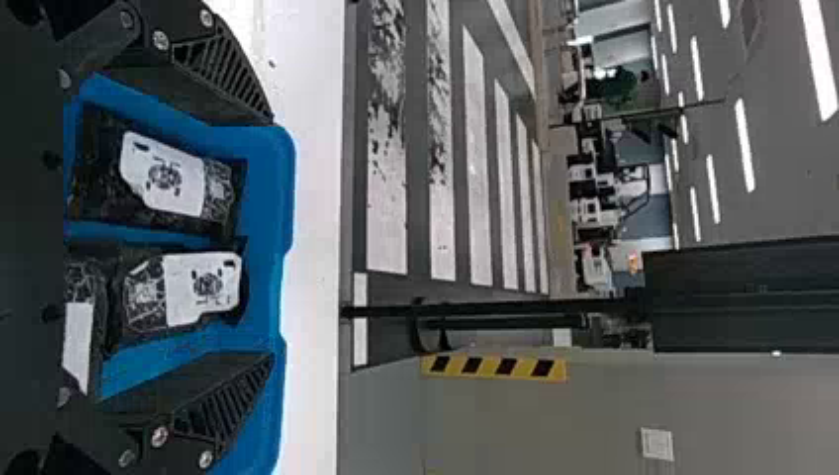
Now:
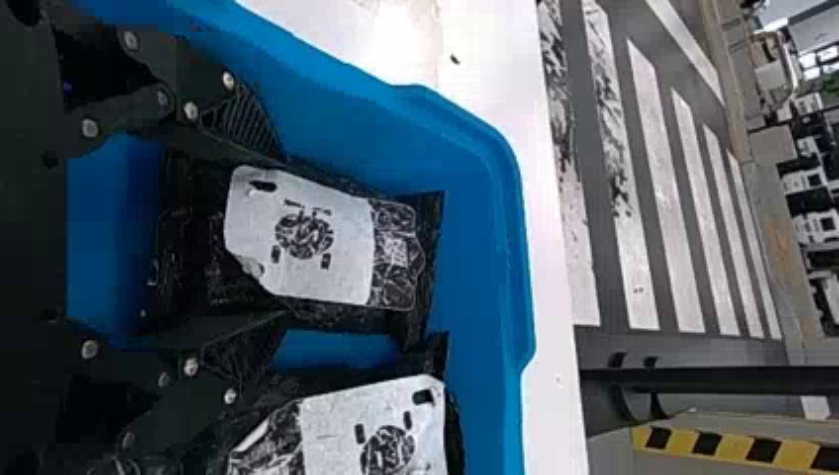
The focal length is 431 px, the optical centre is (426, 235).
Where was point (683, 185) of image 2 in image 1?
[492, 162]
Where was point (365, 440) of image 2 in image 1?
[196, 278]
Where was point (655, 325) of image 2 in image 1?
[452, 277]
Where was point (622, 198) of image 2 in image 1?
[439, 168]
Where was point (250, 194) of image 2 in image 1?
[134, 150]
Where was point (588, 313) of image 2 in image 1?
[396, 262]
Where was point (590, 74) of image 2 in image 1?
[425, 52]
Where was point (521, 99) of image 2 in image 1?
[320, 95]
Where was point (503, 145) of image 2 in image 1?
[286, 137]
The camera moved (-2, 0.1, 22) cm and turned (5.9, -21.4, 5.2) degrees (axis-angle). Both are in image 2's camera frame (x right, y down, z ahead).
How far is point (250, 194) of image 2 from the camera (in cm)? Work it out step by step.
In image 1: (134, 150)
Lens distortion: small
Corrected for the turn = (134, 150) rotated by (-5.9, 21.4, -5.2) degrees = (327, 221)
Disparity in x = 327 - 250 = 77 px
Pixels from centre = 327 - 426 = -99 px
Depth = (focal length · move right - pixels from centre · move ahead) / disparity = (431 · (-2) - (-99) · 22) / 77 = (-862 - (-2178)) / 77 = 1316 / 77 = 17.1 cm
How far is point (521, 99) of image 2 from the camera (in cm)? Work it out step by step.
In image 1: (320, 95)
Lens distortion: small
Corrected for the turn = (320, 95) rotated by (-5.9, 21.4, -5.2) degrees = (474, 148)
Disparity in y = 148 - 99 = 49 px
Pixels from centre = 148 - 235 = -87 px
Depth = (focal length · move down - pixels from centre · move ahead) / disparity = (431 · 0.1 - (-87) · 22) / 49 = (43.1 - (-1914)) / 49 = 1957.1 / 49 = 39.9 cm
